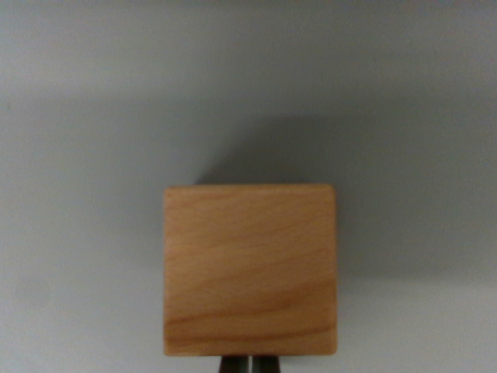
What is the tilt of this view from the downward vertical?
3 degrees
